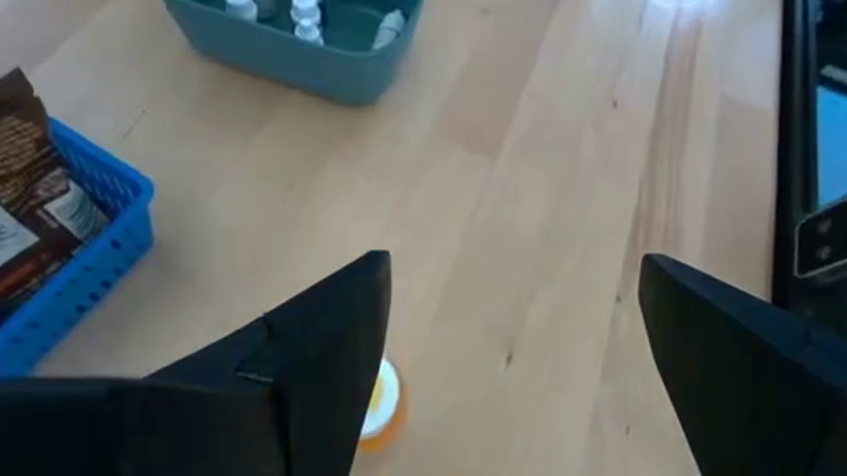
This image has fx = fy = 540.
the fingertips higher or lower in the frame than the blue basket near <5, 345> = higher
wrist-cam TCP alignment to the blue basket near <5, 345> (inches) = left: 7.4 and down: 2.9
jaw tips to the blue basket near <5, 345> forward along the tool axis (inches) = 2.9
